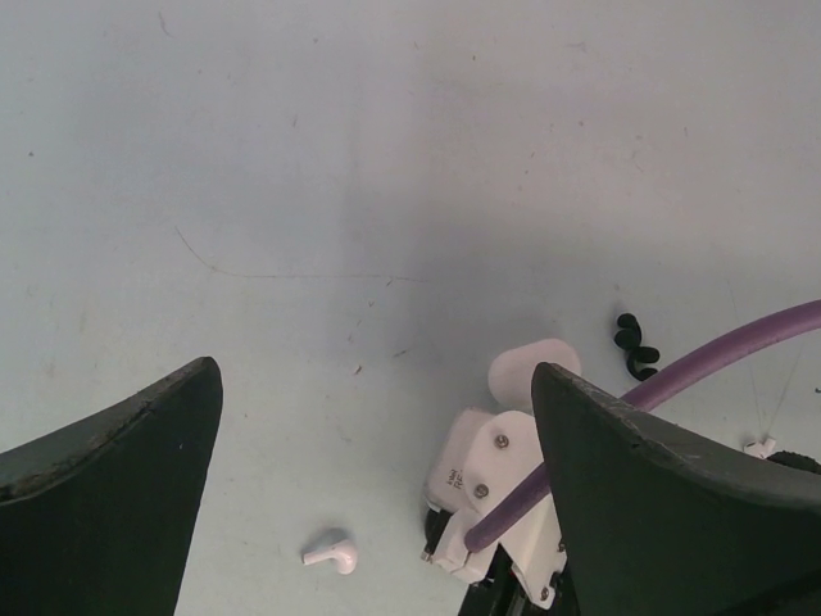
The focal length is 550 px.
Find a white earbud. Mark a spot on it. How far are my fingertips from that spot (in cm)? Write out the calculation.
Where the fingertips would meet: at (371, 374), depth ≈ 14.9 cm
White earbud: at (341, 552), depth ≈ 31.7 cm
Ahead = object depth - fingertip depth = 31.7 - 14.9 = 16.8 cm
Right of the fingertips ≈ -2.0 cm
Down from the fingertips ≈ 12.3 cm
Distance = √(ahead² + right² + down²) = √(16.8² + (-2.0)² + 12.3²) = 20.9 cm
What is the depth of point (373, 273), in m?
0.368
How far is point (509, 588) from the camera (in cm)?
23.2
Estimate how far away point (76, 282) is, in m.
0.320
